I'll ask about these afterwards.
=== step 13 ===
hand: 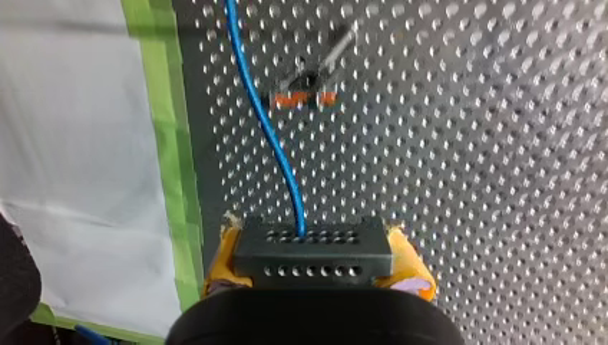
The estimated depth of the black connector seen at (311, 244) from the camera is 12.2cm.
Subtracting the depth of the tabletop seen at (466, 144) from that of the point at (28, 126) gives 13.5cm.
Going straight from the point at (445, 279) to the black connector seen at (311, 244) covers 36.7cm.
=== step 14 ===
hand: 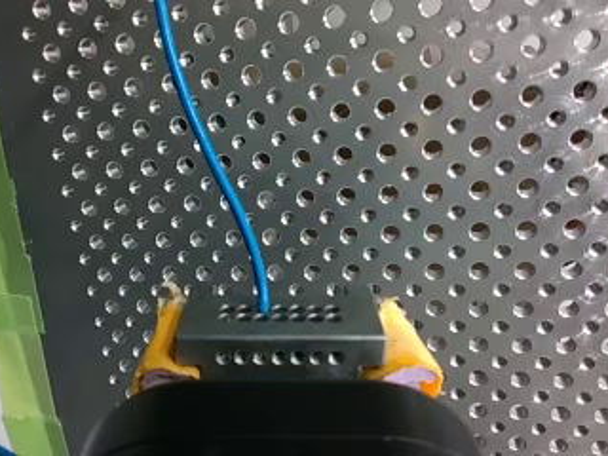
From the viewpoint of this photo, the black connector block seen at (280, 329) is 11.8cm away.
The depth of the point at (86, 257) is 32.1cm.
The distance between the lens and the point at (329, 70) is 26.1cm.
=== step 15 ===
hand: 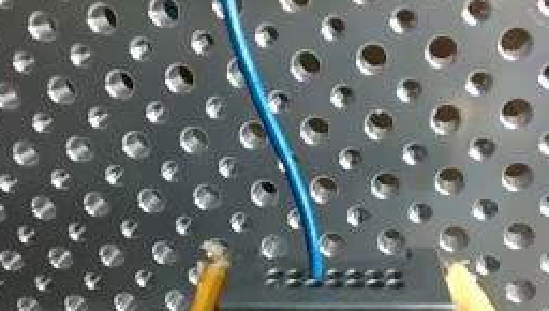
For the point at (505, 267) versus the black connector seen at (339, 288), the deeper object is the point at (505, 267).
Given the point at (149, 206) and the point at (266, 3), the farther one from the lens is the point at (149, 206).
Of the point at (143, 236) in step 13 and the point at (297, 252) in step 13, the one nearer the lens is the point at (297, 252) in step 13.
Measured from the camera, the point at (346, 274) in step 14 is 29.5cm away.
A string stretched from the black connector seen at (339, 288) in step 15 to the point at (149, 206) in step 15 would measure 12.0cm.
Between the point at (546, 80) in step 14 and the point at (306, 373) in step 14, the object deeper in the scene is the point at (546, 80) in step 14.
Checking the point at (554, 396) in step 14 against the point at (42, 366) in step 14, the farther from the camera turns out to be the point at (42, 366) in step 14.
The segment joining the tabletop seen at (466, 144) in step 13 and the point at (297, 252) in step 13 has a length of 29.6cm.
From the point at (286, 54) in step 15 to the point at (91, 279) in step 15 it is 11.5cm.
